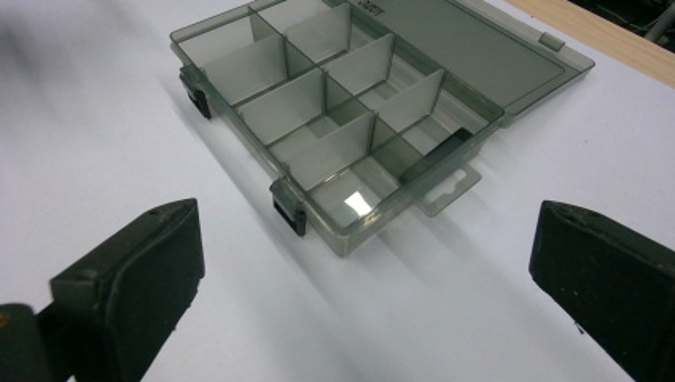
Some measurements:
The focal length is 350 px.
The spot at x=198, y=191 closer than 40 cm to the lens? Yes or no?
yes
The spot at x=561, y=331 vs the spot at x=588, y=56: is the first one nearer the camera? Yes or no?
yes
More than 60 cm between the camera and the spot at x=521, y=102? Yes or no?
no
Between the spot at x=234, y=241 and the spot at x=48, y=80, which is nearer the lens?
That would be the spot at x=234, y=241.
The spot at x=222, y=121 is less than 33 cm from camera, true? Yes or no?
yes
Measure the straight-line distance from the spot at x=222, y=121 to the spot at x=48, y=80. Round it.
Roughly 15 cm in a straight line.
